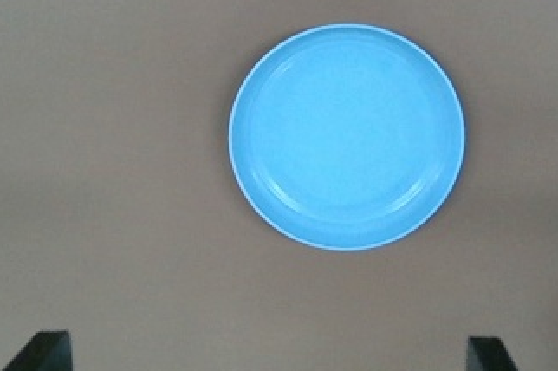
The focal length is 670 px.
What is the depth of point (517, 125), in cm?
58.9
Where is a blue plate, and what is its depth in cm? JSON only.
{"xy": [347, 123], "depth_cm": 57.9}
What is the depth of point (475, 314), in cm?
63.2
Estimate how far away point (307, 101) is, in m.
0.57
